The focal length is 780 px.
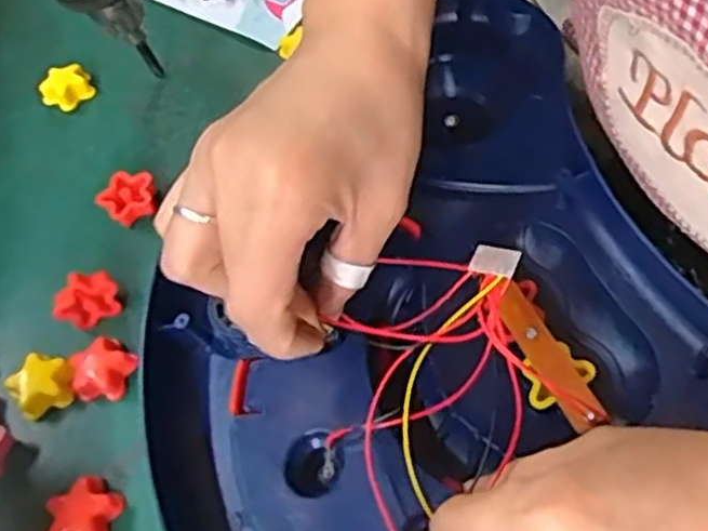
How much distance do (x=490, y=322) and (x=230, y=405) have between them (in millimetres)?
103

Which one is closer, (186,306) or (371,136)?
(371,136)

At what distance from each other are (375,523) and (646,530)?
10.6 centimetres

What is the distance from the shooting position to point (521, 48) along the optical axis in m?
0.361

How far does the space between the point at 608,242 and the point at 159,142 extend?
0.789 feet

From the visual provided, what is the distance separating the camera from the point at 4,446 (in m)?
0.355

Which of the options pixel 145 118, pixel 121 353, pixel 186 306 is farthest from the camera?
pixel 145 118

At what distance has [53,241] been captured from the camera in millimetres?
409

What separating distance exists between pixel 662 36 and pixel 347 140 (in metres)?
0.105

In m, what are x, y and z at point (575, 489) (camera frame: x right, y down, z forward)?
(0.057, 0.056, 0.203)

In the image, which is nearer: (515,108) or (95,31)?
(515,108)

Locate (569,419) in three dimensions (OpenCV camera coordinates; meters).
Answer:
(0.078, 0.055, 0.284)

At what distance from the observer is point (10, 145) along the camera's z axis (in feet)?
1.465

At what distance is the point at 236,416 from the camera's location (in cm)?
31.0

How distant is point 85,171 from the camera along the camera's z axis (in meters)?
0.423

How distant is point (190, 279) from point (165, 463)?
6.9cm

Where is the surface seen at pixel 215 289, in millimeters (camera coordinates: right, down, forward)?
(-47, 7, 287)

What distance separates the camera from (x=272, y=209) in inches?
9.70

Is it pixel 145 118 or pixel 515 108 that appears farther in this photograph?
pixel 145 118

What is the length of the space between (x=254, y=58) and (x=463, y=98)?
13.1 cm

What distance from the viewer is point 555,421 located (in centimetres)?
29.6

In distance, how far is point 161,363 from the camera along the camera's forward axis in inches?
12.42

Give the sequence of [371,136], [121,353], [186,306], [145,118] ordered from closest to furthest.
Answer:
[371,136] < [186,306] < [121,353] < [145,118]
